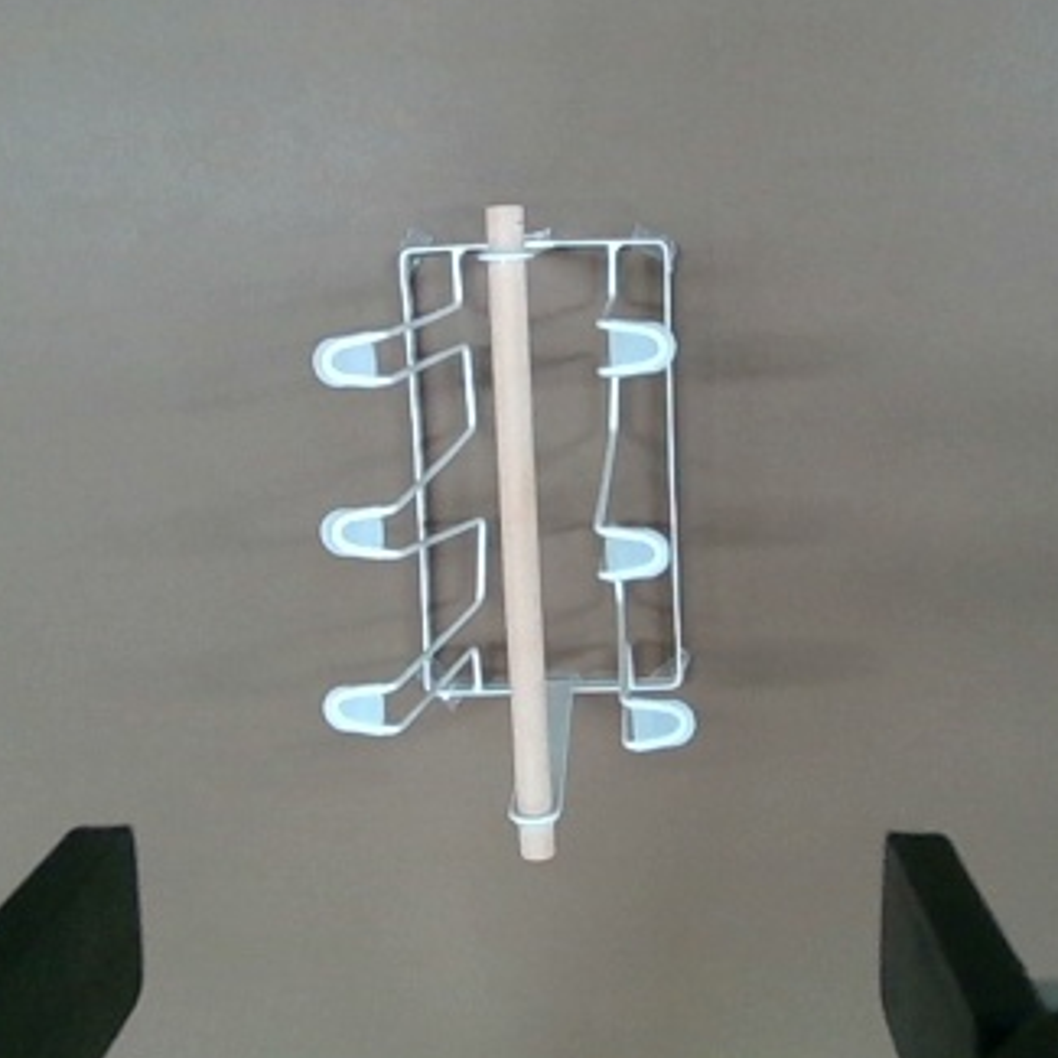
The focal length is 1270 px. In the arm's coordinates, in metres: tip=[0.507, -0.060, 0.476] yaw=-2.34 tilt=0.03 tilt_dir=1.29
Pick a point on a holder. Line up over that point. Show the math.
Holder: at (636, 555)
Going straight down, the gripper lands at: (599, 455)
Gap right in the picture ≈ 0.018 m
Gap up in the picture ≈ -0.019 m
Picture right, in the arm's axes = (cos(yaw), sin(yaw)) = (cos(-2.34), sin(-2.34)) = (-0.696, -0.718)
Picture up, in the arm's axes = (-sin(yaw), cos(yaw)) = (0.718, -0.696)
Move = gap right × picture right + gap up × picture up = 0.018 × (-0.696, -0.718) + (-0.019) × (0.718, -0.696) = (-0.026, 0.000) m
Target = tip + move = (0.507, -0.060) + (-0.026, 0.000) = (0.481, -0.060) m
Length of the move = √((-0.026)² + 0.000²) = 0.026 m
Lined up already (within 0.02 m)? 0.026 ≥ 0.02, so no
